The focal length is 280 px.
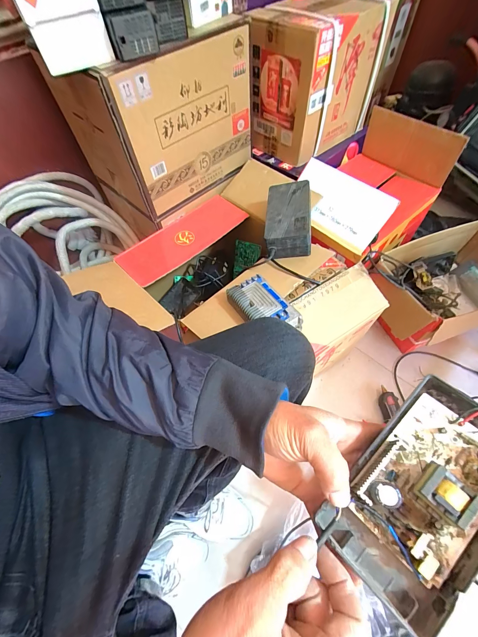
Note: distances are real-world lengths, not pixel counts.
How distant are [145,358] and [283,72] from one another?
776 mm

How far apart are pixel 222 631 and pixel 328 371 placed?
71.2cm

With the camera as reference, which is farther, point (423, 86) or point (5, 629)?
point (423, 86)

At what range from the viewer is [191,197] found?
31.27 inches

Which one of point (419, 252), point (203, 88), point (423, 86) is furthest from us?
point (423, 86)

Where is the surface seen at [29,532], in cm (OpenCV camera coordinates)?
(-20.9, 21.4, 27.0)

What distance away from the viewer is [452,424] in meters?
0.241

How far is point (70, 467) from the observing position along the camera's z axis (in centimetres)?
30.2

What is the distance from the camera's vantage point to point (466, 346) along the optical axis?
82.4cm

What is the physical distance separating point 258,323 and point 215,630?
26.5 centimetres

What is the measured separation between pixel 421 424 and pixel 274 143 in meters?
0.850

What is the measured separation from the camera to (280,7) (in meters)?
0.643

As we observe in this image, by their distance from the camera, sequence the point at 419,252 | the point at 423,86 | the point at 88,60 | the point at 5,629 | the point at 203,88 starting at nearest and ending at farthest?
the point at 5,629 → the point at 88,60 → the point at 203,88 → the point at 419,252 → the point at 423,86

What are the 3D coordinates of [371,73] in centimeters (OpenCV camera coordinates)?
(36.3, -67.1, 77.5)

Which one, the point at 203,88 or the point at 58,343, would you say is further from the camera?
the point at 203,88

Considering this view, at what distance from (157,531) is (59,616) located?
9.6 centimetres

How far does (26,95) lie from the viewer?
718mm

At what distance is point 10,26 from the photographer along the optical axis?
2.031 ft

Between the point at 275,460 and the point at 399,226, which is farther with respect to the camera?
the point at 399,226

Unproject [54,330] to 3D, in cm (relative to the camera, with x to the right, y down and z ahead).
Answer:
(-17.0, 1.1, 25.3)

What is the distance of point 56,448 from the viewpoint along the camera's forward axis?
317mm

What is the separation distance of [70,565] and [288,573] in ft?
0.713

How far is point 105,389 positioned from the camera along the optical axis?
0.274 metres
